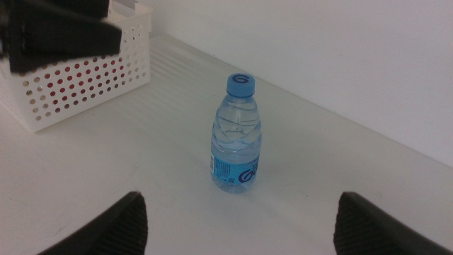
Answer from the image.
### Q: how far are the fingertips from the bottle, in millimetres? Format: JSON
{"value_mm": 253}

